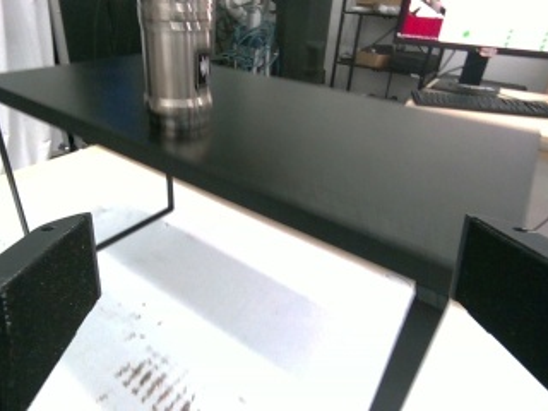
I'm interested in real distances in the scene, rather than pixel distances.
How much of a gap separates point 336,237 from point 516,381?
310mm

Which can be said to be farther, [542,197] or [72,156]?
[542,197]

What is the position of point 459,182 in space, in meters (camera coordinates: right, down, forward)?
(0.090, -0.011, 0.191)

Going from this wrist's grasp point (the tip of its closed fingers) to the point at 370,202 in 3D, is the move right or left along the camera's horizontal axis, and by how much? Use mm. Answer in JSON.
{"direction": "right", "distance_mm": 43}

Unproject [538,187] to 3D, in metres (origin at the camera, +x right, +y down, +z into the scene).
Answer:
(1.001, -0.069, 1.508)

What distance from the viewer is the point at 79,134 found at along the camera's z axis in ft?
0.765

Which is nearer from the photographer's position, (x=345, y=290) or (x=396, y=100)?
(x=345, y=290)

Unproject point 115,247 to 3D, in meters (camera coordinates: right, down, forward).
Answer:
(-0.202, 0.053, 0.456)

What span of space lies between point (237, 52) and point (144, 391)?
2.248 metres

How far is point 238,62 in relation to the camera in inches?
89.21

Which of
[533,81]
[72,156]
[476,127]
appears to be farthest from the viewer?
[533,81]

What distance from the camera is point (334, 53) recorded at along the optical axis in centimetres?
304.0

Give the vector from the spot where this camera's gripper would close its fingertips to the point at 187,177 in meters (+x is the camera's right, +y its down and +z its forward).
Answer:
(-0.043, -0.021, 0.076)

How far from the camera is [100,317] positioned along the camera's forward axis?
359 mm

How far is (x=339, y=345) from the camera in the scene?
363 millimetres

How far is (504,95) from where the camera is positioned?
1.410 metres

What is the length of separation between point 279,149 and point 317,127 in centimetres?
5.1

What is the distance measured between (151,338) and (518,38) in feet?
4.981

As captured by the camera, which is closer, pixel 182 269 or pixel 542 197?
pixel 182 269

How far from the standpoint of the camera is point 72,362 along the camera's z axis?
0.314 m

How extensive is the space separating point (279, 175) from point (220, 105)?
119mm

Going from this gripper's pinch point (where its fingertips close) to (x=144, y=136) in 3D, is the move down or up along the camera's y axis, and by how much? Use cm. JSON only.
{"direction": "up", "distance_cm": 4.6}

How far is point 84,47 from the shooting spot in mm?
1768

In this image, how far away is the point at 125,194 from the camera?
0.567m

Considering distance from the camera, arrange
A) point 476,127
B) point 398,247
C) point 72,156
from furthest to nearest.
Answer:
1. point 72,156
2. point 476,127
3. point 398,247

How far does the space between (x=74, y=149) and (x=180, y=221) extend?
171.1 cm

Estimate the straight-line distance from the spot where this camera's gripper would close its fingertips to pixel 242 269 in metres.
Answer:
0.341
